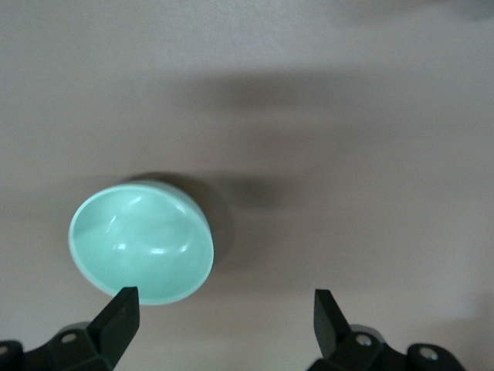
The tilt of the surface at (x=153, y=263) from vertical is 45°.
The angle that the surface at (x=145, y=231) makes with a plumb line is 86°.
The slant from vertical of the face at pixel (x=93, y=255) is 22°.
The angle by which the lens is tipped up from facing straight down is 25°.
